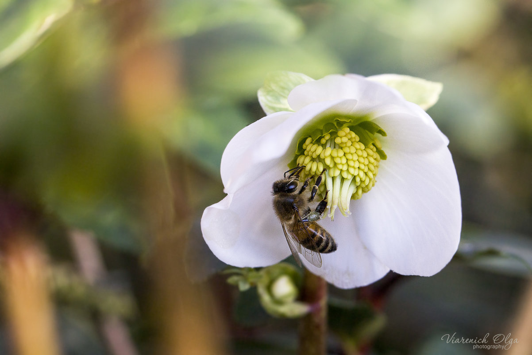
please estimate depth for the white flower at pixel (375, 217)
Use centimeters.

11.1 centimeters

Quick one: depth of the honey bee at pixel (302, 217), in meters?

0.113 meters

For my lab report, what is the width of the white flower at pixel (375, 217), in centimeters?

3.5 centimeters

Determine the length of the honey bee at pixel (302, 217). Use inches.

0.6 inches

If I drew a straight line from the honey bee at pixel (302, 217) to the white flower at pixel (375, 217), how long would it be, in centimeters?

1.2 centimeters

